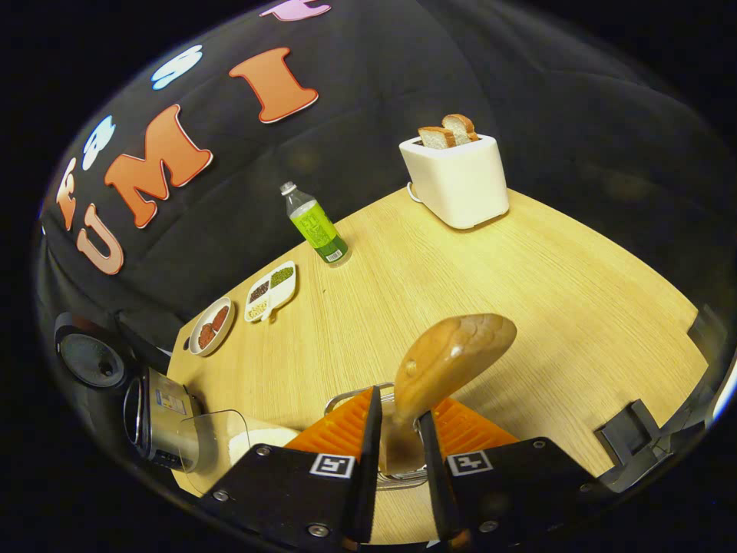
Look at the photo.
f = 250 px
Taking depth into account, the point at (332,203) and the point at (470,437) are 68.3 centimeters apart.
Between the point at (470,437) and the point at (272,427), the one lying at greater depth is the point at (272,427).
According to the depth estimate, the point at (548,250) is 27.8 centimeters from the camera.
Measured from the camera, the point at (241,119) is 44.1 centimeters away.
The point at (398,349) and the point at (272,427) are 21.4 centimeters apart.
